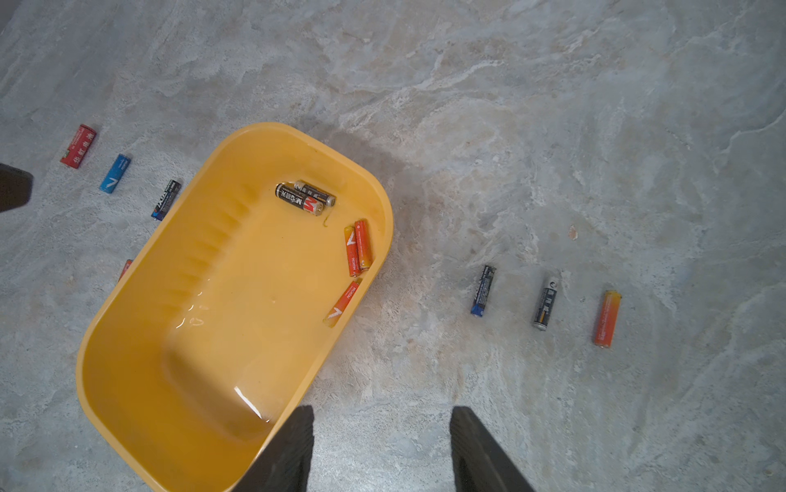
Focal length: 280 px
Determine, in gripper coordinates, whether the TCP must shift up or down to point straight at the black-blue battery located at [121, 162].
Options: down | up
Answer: up
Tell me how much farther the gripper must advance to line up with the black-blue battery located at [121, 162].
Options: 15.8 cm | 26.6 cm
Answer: 26.6 cm
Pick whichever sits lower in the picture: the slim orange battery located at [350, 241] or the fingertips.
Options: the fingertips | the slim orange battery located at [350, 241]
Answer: the fingertips
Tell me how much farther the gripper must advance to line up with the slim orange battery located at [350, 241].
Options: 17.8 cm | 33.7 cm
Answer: 17.8 cm
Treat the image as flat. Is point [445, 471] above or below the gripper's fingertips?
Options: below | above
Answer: below
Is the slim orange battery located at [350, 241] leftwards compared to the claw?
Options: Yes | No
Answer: Yes
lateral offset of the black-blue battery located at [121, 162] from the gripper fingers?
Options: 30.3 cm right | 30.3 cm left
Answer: 30.3 cm left
